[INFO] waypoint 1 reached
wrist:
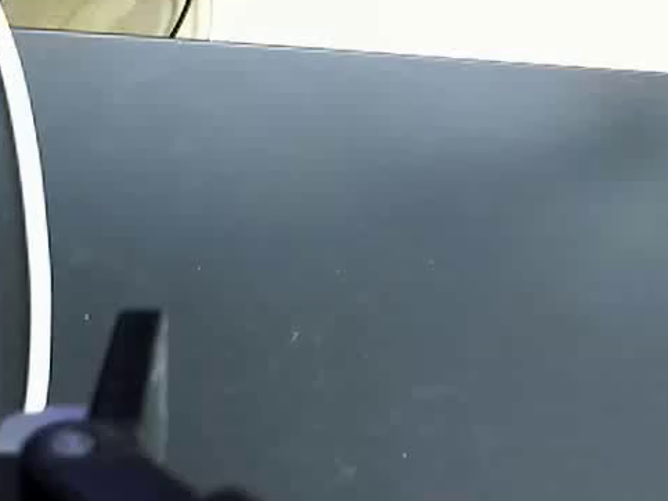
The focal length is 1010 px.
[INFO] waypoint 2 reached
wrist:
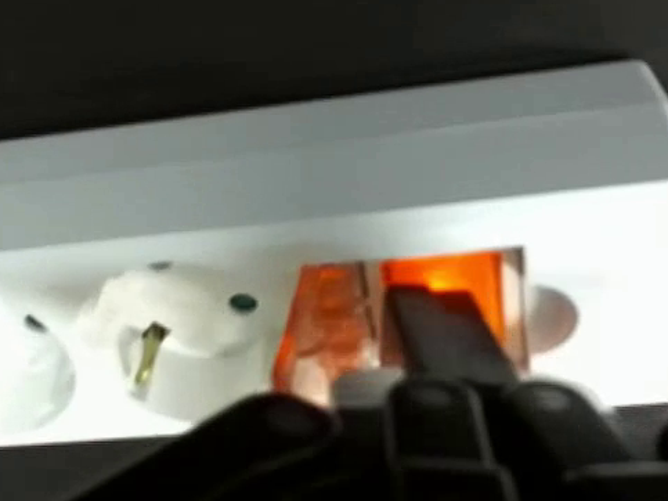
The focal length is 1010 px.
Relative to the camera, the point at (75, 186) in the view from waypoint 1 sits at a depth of 45.3 cm.
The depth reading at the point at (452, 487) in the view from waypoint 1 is 51.3 cm.
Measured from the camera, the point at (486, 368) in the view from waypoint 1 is 51.5 cm away.
